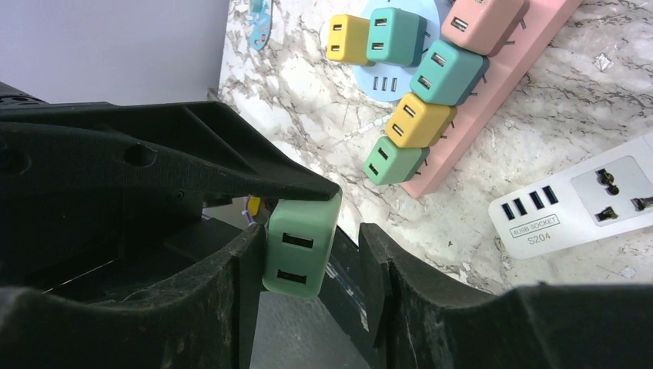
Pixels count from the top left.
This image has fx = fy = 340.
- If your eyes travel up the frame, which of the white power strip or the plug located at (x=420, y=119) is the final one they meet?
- The plug.
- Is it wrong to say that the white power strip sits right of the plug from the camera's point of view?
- No.
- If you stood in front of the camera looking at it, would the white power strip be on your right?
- No.
